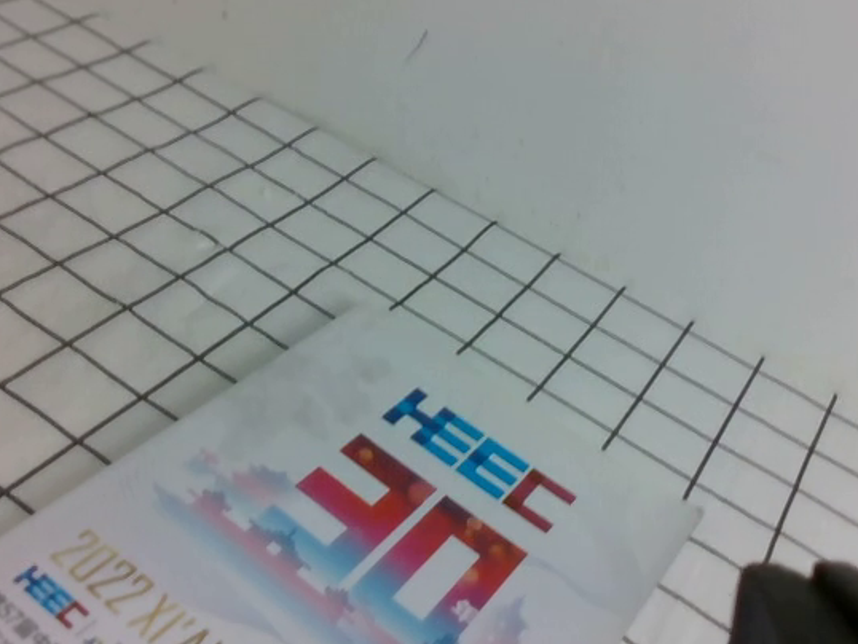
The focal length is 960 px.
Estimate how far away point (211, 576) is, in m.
0.384
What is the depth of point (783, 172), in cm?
54.7
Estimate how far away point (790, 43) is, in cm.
51.0
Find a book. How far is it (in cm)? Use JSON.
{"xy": [367, 545], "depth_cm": 41.4}
